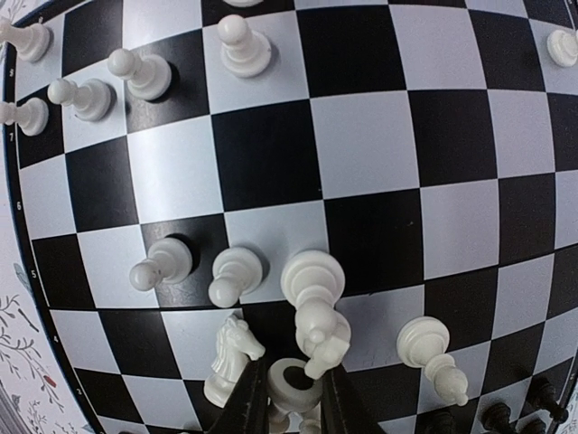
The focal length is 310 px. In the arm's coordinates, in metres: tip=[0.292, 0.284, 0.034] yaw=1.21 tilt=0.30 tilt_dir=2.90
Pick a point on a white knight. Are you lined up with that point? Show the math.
White knight: pixel (230, 357)
Where the gripper would land: (294, 372)
Offset right in the picture ≈ -0.021 m
Offset up in the picture ≈ 0.005 m
Picture right, in the arm's axes = (cos(yaw), sin(yaw)) = (cos(1.21), sin(1.21)) = (0.353, 0.936)
Picture up, in the arm's axes = (-sin(yaw), cos(yaw)) = (-0.936, 0.353)
Move = offset right × picture right + offset up × picture up = -0.021 × (0.353, 0.936) + 0.005 × (-0.936, 0.353) = (-0.012, -0.018) m
Target = tip + move = (0.292, 0.284) + (-0.012, -0.018) = (0.280, 0.266) m
Distance to move = √((-0.012)² + (-0.018)²) = 0.022 m
Lined up (within 0.02 m)? 0.022 ≥ 0.02, so no
